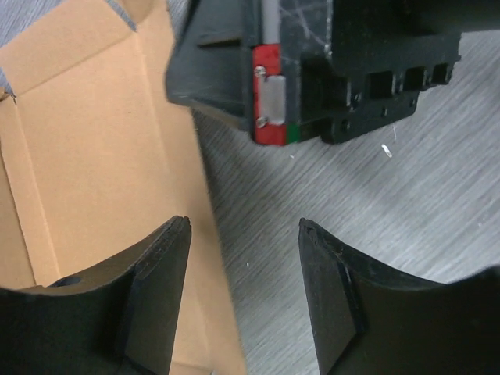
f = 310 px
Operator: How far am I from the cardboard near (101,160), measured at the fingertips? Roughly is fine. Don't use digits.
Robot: twelve centimetres
